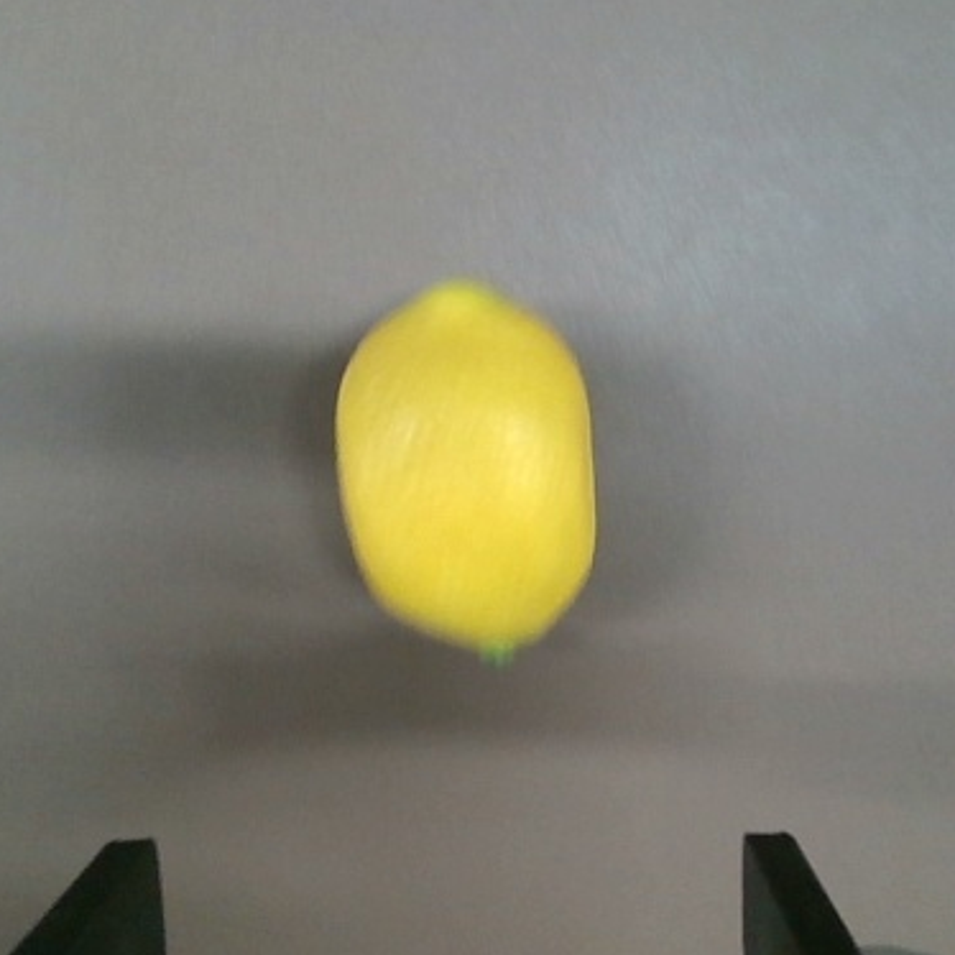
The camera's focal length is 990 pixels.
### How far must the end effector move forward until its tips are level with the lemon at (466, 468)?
Approx. 46 millimeters

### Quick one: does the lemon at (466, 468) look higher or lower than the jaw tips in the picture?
Higher

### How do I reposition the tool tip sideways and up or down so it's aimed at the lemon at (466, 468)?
0 millimeters to the right, 59 millimeters up

